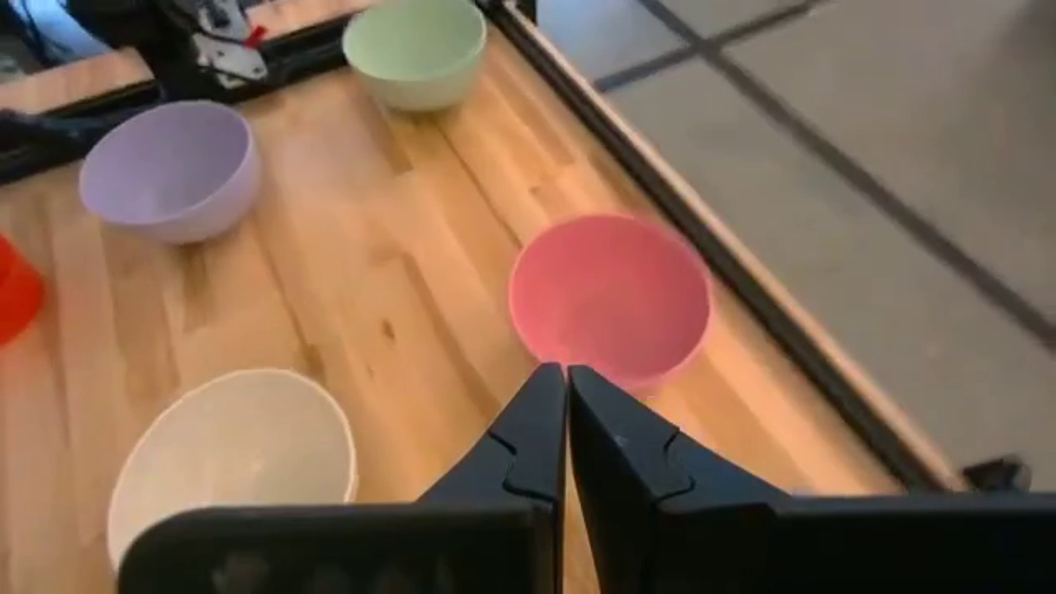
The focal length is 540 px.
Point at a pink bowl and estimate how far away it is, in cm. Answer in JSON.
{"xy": [611, 296], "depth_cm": 45.6}
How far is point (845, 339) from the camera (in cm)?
138.4
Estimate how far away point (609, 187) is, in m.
0.54
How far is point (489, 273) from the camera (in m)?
0.49
